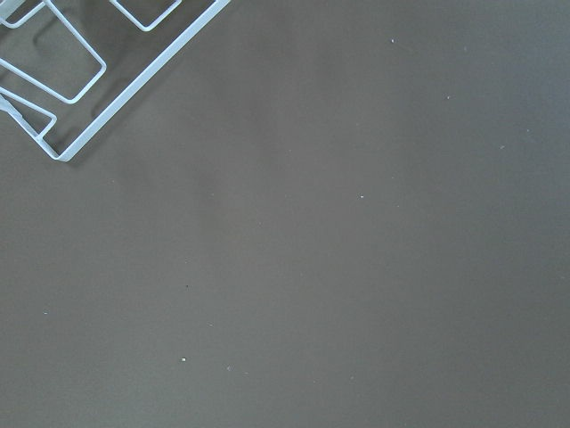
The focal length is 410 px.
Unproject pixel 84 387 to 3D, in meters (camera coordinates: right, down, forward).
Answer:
(-0.170, 0.145, 0.350)

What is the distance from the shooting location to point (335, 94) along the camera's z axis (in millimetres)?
345

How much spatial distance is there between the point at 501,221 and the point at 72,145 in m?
0.360

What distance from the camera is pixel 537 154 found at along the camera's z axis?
340 millimetres

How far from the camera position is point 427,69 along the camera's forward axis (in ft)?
1.126

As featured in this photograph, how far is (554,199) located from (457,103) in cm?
11.1

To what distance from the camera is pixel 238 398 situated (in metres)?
0.345

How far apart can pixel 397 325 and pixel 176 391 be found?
0.631 ft

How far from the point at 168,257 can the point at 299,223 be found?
0.373 ft

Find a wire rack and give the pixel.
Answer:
[89,98]

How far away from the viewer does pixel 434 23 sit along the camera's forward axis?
1.127 feet

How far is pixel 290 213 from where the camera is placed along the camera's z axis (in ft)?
1.134

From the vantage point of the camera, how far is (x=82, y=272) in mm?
351

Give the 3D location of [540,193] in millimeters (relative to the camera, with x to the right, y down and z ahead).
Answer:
(209, -18, 339)

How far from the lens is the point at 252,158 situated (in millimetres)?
347
